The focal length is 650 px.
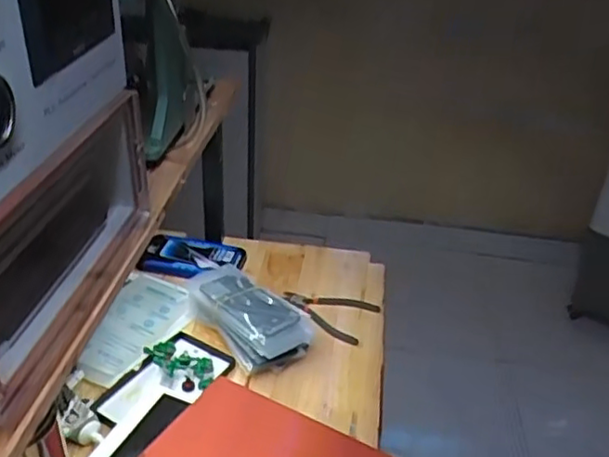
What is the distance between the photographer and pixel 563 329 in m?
1.778

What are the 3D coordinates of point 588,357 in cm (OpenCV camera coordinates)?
(77.6, 35.2, 179.0)

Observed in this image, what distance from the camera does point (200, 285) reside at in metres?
0.930

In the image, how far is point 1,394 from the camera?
1.341 ft

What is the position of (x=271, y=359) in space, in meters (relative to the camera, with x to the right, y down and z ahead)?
(-0.043, 0.169, 0.830)

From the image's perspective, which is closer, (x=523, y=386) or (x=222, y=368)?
(x=222, y=368)

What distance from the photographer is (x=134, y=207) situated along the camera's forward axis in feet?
1.952

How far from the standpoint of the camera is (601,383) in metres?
1.818

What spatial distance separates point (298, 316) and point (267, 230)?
1316 millimetres

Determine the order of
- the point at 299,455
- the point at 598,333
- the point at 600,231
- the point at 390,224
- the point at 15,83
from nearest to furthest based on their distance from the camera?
the point at 15,83, the point at 299,455, the point at 600,231, the point at 598,333, the point at 390,224

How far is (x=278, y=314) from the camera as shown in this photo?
0.889 meters

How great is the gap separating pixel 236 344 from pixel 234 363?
0.026 metres

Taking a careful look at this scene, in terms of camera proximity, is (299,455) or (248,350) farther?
(248,350)

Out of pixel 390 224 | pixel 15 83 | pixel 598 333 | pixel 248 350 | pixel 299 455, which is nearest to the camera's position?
pixel 15 83

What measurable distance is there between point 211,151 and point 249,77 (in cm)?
60.2

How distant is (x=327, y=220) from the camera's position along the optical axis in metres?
2.152

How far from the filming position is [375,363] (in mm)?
891

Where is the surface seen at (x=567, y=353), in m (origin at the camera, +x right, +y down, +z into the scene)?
(0.725, 0.344, 1.802)

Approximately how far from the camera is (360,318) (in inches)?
37.67

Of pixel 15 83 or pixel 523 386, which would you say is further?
pixel 523 386

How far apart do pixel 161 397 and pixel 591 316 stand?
134.3 cm

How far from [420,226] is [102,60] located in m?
1.574

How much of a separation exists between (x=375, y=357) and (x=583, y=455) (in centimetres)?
132.1
